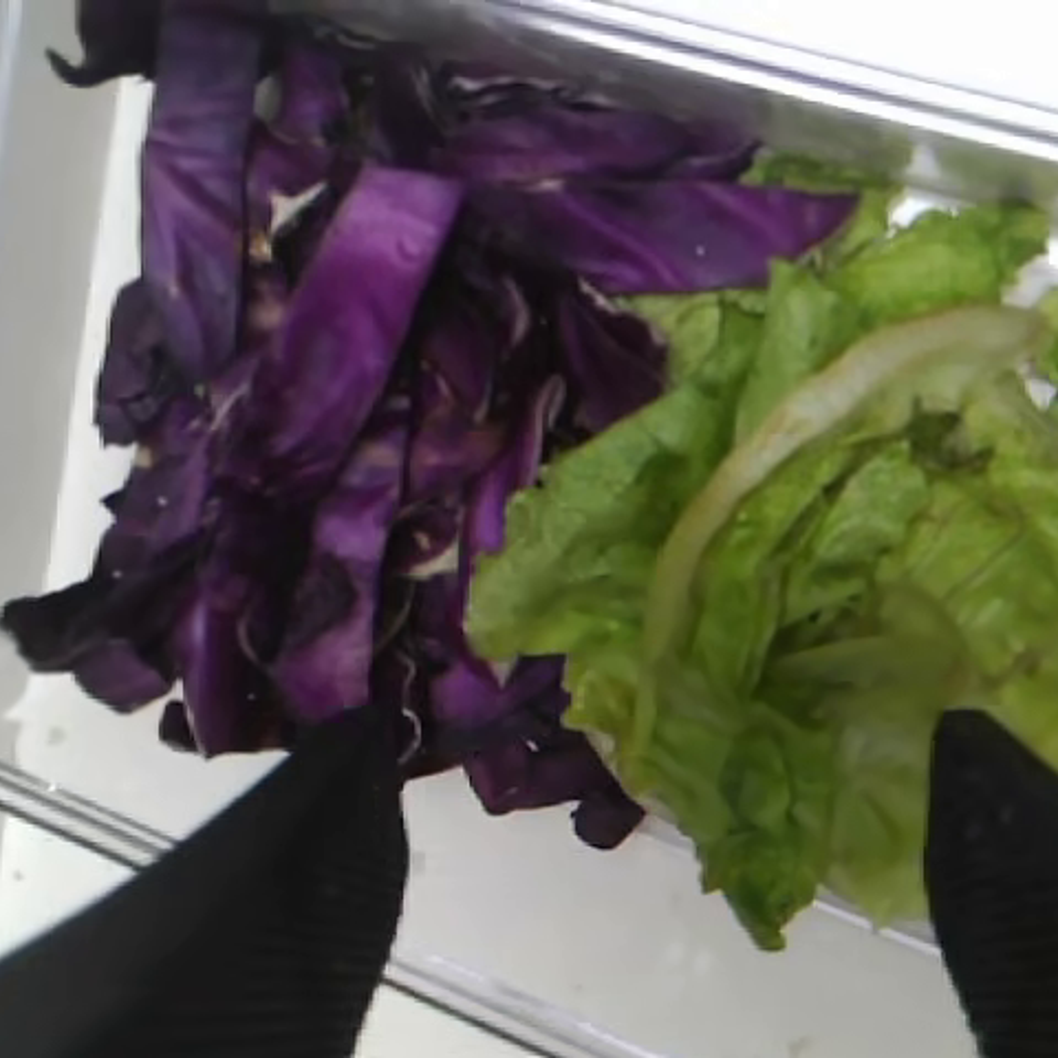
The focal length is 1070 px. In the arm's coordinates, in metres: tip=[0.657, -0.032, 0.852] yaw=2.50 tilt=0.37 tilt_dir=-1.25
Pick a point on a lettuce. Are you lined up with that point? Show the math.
Lettuce: at (902, 596)
Going straight down, the gripper lands at: (746, 677)
Gap right in the image ≈ 0.021 m
Gap up in the image ≈ 0.011 m
Image right, in the arm's axes = (cos(yaw), sin(yaw)) = (cos(2.50), sin(2.50)) = (-0.801, 0.598)
Image up, in the arm's axes = (-sin(yaw), cos(yaw)) = (-0.598, -0.801)
Move = gap right · image right + gap up · image up = 0.021 · (-0.801, 0.598) + 0.011 · (-0.598, -0.801) = (-0.023, 0.004) m
Goal = tip + move = (0.657, -0.032) + (-0.023, 0.004) = (0.634, -0.028) m
Length of the move = √((-0.023)² + 0.004²) = 0.023 m
Lined up (within 0.02 m)? 0.023 ≥ 0.02, so no
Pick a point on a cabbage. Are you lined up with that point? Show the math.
Cabbage: at (331, 375)
Going straight down, the gripper lands at: (746, 677)
Gap right in the image ≈ -0.070 m
Gap up in the image ≈ 0.042 m
Image right, in the arm's axes = (cos(yaw), sin(yaw)) = (cos(2.50), sin(2.50)) = (-0.801, 0.598)
Image up, in the arm's axes = (-sin(yaw), cos(yaw)) = (-0.598, -0.801)
Move = gap right · image right + gap up · image up = -0.070 · (-0.801, 0.598) + 0.042 · (-0.598, -0.801) = (0.031, -0.076) m
Goal = tip + move = (0.657, -0.032) + (0.031, -0.076) = (0.688, -0.108) m
Length of the move = √(0.031² + (-0.076)²) = 0.082 m
Lined up (within 0.02 m)? 0.082 ≥ 0.02, so no
